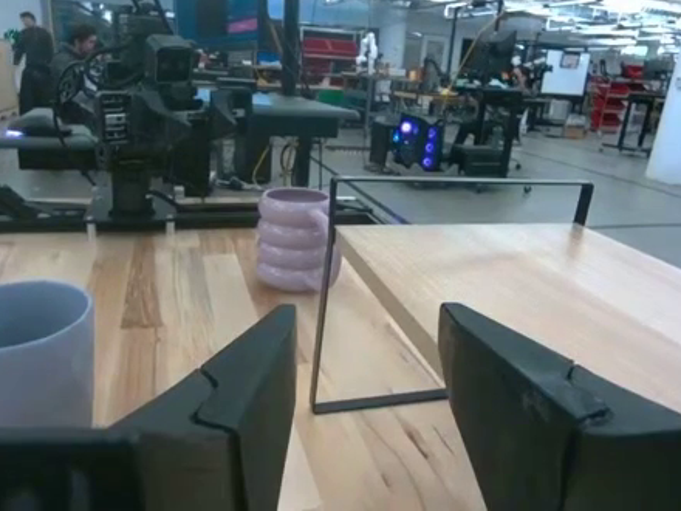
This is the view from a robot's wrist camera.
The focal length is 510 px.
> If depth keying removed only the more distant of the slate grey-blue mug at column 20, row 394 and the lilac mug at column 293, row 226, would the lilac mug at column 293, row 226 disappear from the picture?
yes
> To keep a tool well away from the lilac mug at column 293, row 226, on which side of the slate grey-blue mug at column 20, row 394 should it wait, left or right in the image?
left
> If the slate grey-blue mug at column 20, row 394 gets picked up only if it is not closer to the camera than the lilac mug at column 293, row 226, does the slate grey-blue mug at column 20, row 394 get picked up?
no
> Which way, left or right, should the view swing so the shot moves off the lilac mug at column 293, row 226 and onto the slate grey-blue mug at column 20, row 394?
left
